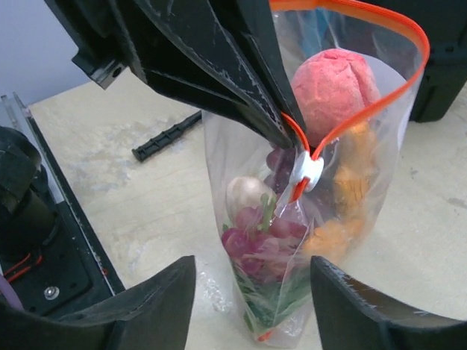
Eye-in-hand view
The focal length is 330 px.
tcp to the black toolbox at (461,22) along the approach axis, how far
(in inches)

12.0 inches.

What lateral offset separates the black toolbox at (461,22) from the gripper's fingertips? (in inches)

9.4 inches to the right.

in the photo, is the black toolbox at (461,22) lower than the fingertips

No.

